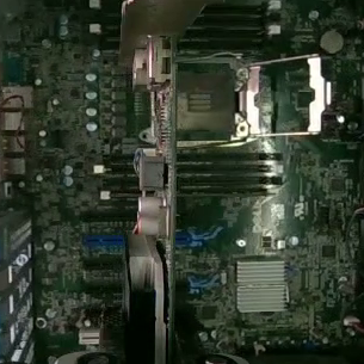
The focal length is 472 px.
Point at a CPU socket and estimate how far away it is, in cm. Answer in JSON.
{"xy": [205, 100], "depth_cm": 39.9}
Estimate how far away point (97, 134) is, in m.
0.40
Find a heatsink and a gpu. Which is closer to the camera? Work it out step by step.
Heatsink: pixel (262, 285), depth ≈ 40.4 cm
Gpu: pixel (152, 285), depth ≈ 14.0 cm
Depths: 14.0 < 40.4
Closer: gpu
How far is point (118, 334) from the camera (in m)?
0.14
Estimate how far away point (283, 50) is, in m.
0.40
